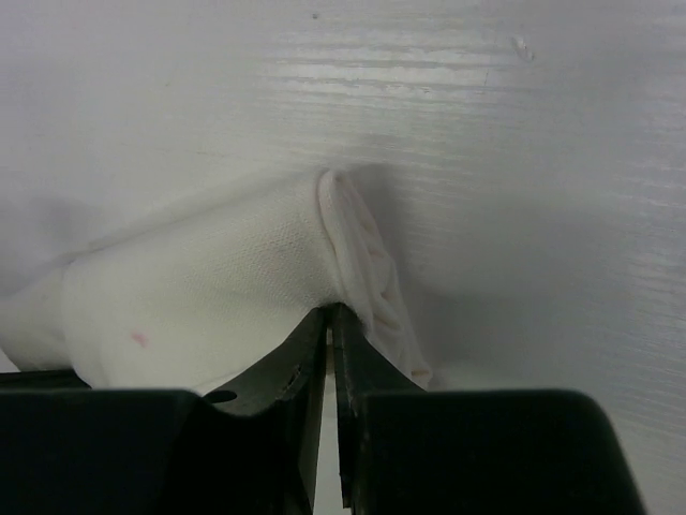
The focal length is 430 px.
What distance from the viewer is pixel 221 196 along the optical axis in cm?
16.6

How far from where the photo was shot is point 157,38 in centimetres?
15.4

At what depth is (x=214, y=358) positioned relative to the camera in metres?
0.192

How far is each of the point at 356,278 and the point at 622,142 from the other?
3.24 inches

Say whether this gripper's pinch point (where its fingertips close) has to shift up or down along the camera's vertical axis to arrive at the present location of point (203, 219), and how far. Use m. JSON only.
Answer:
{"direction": "up", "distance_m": 0.036}

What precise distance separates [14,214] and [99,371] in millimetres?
101

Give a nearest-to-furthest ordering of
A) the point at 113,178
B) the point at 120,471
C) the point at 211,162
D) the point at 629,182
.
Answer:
the point at 120,471 < the point at 629,182 < the point at 211,162 < the point at 113,178

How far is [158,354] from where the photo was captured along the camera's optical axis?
8.20 inches

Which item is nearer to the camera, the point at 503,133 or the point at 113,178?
the point at 503,133

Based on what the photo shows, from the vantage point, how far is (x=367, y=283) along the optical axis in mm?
142

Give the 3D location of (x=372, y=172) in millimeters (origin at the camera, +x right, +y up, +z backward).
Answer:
(9, 28, -135)

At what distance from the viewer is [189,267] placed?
0.176m

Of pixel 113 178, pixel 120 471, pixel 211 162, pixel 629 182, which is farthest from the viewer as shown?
pixel 113 178

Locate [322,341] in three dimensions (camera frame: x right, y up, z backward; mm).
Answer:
(-6, -21, -108)

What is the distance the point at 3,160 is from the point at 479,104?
0.245 meters

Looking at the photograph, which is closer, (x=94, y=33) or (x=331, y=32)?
(x=331, y=32)

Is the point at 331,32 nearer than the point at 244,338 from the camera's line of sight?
Yes

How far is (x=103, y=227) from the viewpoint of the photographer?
205mm

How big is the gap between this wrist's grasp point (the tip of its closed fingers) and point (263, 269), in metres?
0.031

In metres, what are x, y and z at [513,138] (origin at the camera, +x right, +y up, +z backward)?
(0.046, 0.033, -0.114)

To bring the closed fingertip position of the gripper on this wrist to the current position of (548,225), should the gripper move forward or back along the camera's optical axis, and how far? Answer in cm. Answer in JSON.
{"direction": "back", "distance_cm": 3.2}

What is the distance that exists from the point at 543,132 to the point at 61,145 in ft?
0.681

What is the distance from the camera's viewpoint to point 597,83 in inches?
4.00

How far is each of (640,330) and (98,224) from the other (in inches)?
8.89

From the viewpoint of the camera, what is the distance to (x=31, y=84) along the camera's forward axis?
0.634ft

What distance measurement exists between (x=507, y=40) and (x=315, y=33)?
56mm

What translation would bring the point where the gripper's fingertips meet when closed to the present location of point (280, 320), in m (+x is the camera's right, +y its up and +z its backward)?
(-0.020, -0.004, -0.016)
